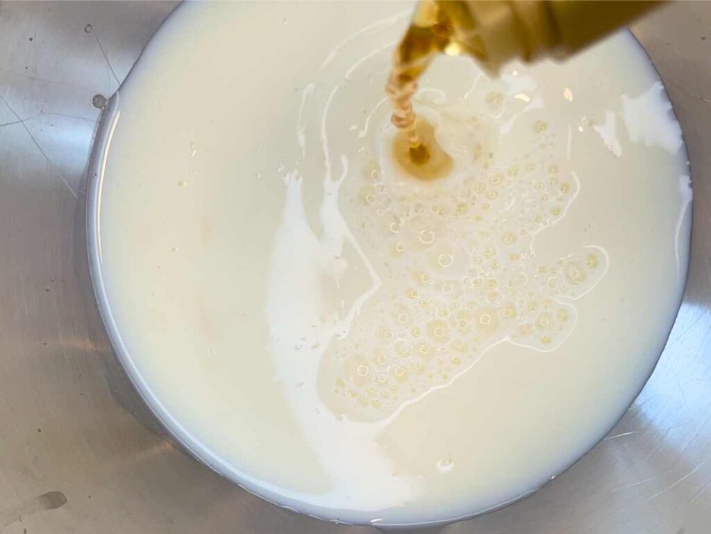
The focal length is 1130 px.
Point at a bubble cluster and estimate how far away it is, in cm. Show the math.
Location: (459, 270)
Edge pixels: (351, 407), (550, 133)
Apparent span = sqrt((550 - 351)^2 + (407 - 133)^2) = 339 px
Actual span: about 10.5 cm
Depth = focal length * actual span / apparent span = 1130 * 10.5 / 339 = 35.0 cm
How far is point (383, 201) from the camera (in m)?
0.356
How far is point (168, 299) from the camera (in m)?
0.358
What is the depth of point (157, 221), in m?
0.361
